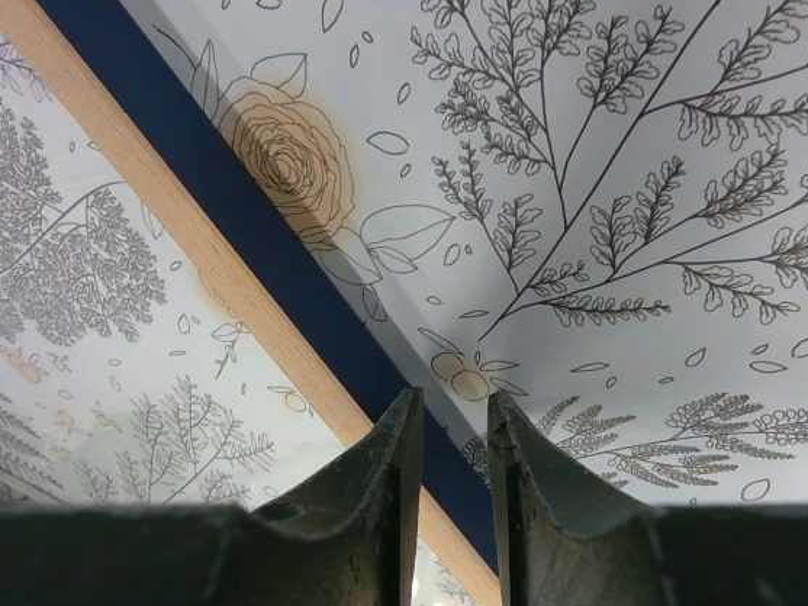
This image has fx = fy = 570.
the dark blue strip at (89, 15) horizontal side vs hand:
Left.
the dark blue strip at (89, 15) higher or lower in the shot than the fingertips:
Higher.
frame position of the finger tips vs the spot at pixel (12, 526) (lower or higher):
Higher.
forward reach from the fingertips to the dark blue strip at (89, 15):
0.054 metres.
